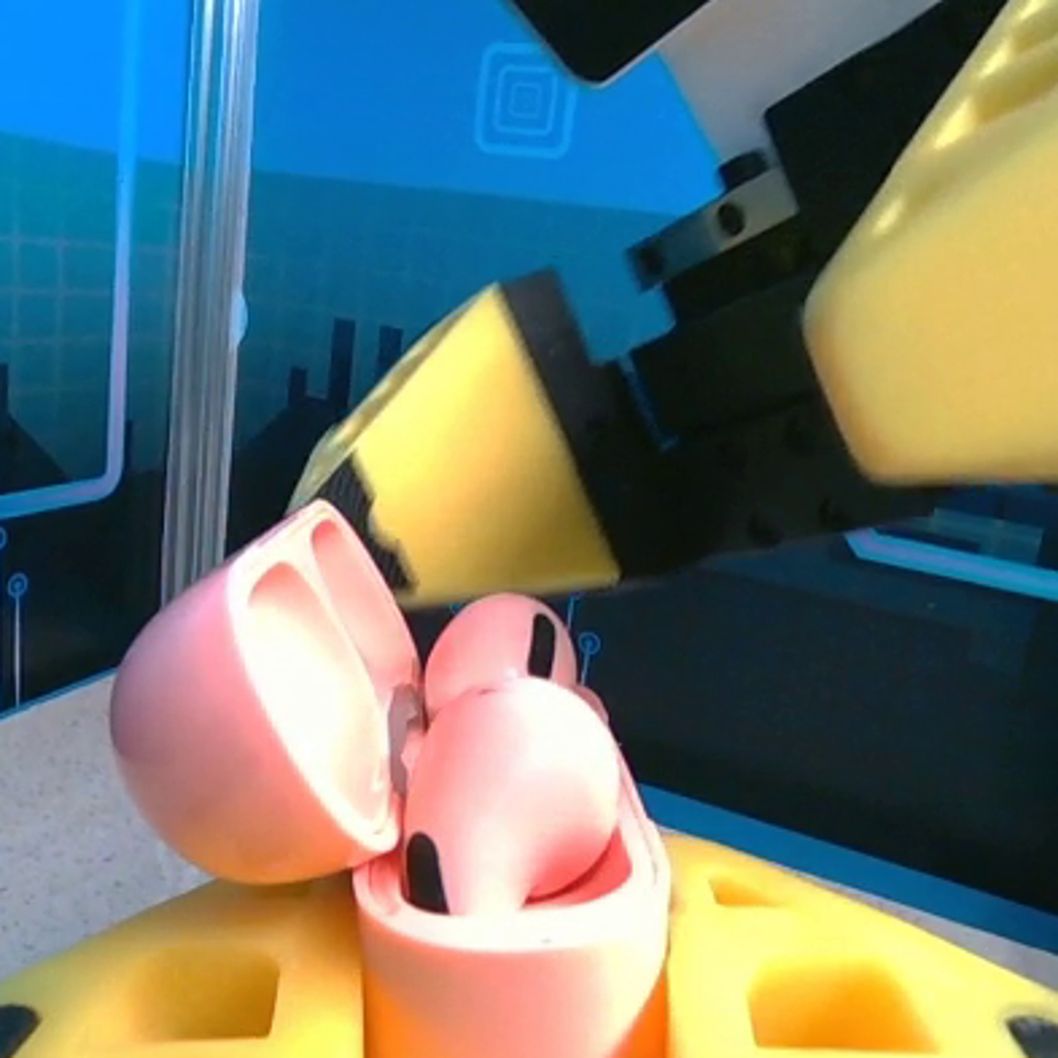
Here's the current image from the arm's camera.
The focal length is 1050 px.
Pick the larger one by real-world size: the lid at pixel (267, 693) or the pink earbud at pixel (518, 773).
lid

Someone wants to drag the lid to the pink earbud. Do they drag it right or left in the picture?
right

